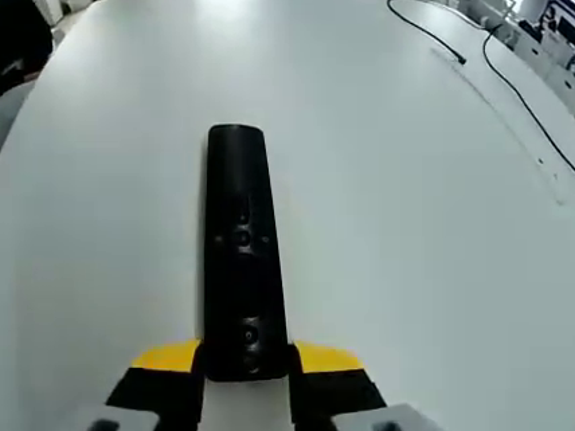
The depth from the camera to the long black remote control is 11.0 cm.
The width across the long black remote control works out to 3.5 cm.
